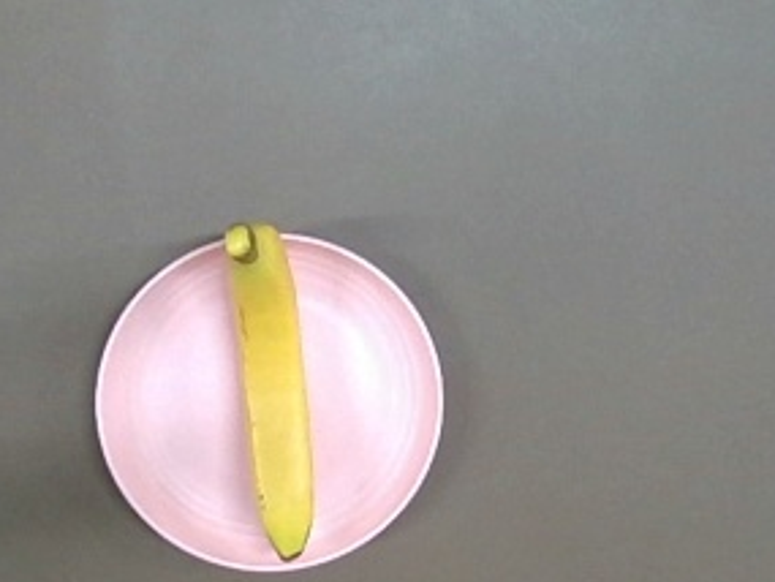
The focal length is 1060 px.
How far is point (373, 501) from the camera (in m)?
0.625
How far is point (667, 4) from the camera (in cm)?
62.0
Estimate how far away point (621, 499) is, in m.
0.653
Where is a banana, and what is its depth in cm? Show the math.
Position in the image: (273, 395)
Endpoints: (255, 224), (293, 559)
Size in pixels = √((293 - 255)² + (559 - 224)²) = 337 px
True size ≈ 19.5 cm
Distance from the camera = focal length · true size / size in pixels = 1060 · 19.5 / 337 = 61.3 cm
